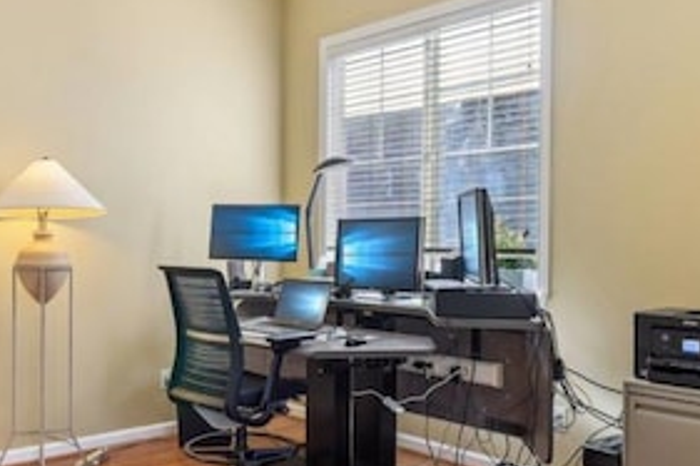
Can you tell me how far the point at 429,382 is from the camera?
397 centimetres

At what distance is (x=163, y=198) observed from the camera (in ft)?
14.6

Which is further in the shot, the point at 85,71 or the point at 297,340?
the point at 85,71

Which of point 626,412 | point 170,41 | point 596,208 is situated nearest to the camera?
point 626,412

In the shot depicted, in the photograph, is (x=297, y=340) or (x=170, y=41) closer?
(x=297, y=340)

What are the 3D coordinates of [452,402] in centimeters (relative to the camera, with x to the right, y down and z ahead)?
(50, 87, 399)

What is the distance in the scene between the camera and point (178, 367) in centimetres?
332

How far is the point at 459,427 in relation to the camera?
4084 mm

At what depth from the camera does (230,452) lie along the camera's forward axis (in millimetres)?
4132

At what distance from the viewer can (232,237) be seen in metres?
4.23

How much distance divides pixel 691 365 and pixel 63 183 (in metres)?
2.75

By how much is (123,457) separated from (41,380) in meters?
0.61

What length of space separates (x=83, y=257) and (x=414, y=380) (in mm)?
1916

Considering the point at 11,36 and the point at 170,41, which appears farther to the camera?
the point at 170,41

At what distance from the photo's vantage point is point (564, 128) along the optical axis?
3685 millimetres

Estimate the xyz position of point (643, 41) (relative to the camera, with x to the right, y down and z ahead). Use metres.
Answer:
(1.24, -0.82, 3.44)

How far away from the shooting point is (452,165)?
4.22 m

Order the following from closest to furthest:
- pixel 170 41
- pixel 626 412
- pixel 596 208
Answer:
pixel 626 412 < pixel 596 208 < pixel 170 41

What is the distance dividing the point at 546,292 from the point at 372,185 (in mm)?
1354

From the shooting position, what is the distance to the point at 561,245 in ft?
12.1

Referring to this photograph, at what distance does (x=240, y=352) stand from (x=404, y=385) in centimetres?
132

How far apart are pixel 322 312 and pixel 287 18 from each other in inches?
94.0

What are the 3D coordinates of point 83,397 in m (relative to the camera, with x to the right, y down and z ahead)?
(-1.49, 0.91, 4.08)
